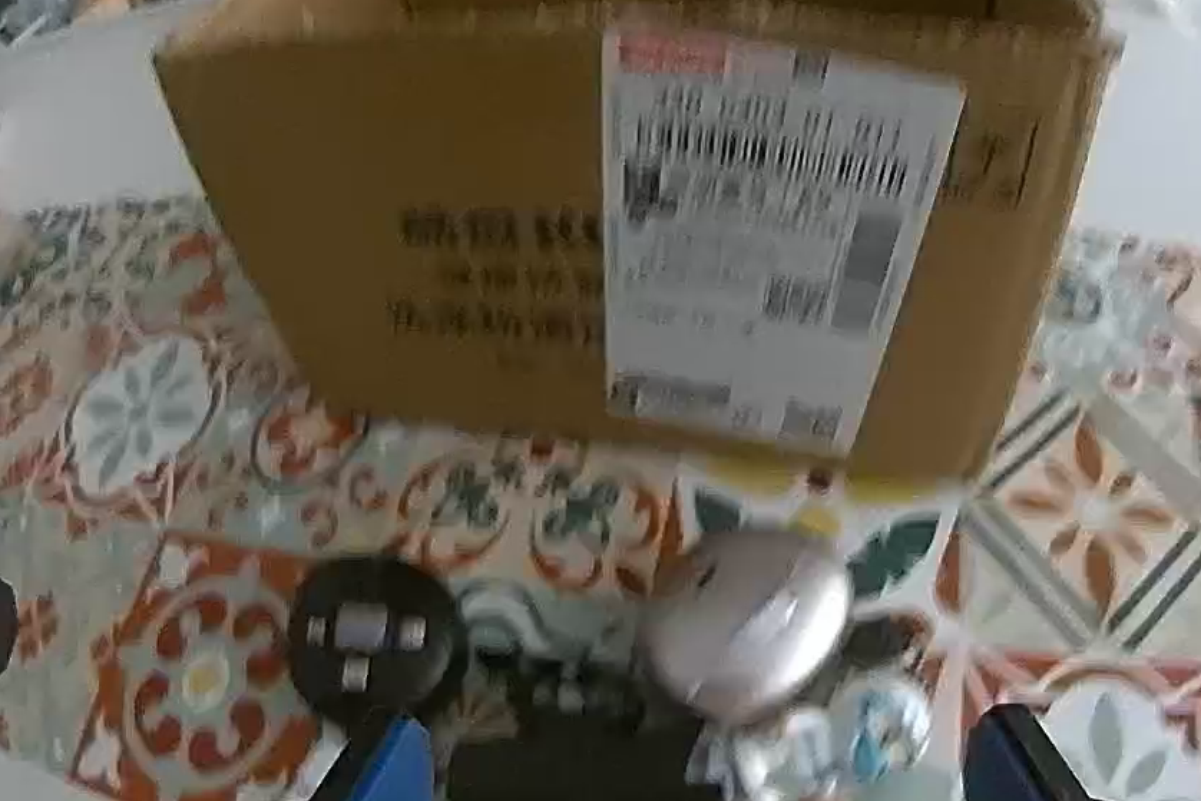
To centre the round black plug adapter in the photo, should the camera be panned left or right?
left
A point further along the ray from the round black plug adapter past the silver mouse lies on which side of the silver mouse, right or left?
right
